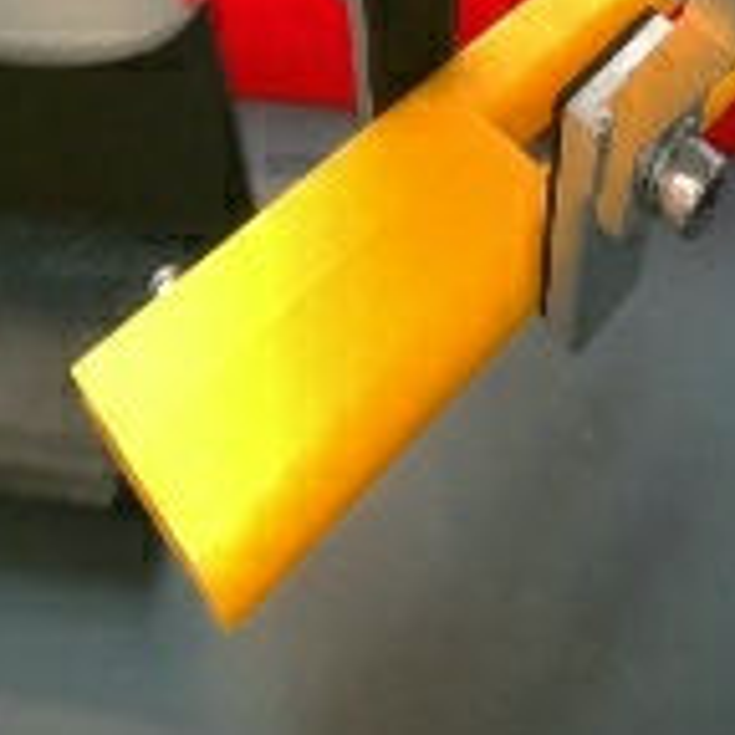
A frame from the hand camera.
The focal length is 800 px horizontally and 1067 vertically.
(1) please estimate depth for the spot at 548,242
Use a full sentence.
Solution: In camera coordinates, the spot at 548,242 has a depth of 13.6cm.
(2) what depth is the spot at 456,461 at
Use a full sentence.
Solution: In camera coordinates, the spot at 456,461 has a depth of 23.6cm.
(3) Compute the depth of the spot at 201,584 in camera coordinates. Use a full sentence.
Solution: In this image, the depth of the spot at 201,584 is roughly 12.3cm.
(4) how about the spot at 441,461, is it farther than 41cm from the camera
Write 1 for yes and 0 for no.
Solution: 0
